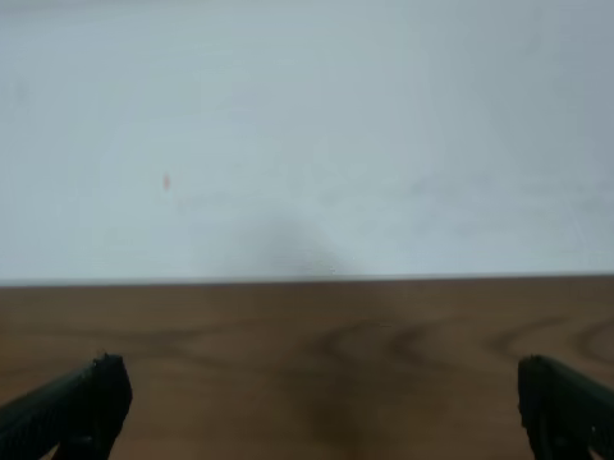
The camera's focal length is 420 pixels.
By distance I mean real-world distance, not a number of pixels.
The estimated distance from point 503,178 to point 10,358 is 620 millimetres.
From the lens, point 592,322 is about 475 millimetres away.
From the viewpoint of this photo, point 371,412 is 424 millimetres away.
The 3D distance between point 216,421 and point 467,68 comes to 424 millimetres.
The distance from the camera to point 51,253 comes out to 565 millimetres.
Point 467,68 and point 216,421 differ in depth, and the closer of them is point 467,68.
